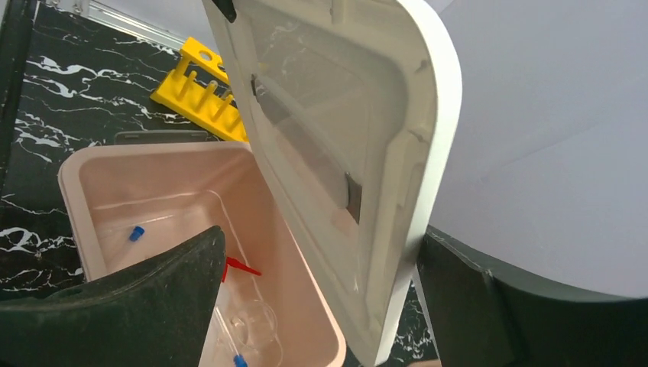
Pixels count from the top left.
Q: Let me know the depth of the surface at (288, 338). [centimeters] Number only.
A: 41.8
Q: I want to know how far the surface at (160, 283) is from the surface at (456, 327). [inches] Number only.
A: 3.4
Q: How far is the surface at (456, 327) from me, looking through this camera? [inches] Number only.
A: 4.0
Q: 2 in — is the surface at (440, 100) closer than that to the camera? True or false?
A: False
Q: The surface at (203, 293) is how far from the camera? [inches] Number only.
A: 4.7
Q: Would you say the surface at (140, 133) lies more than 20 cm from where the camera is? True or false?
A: True
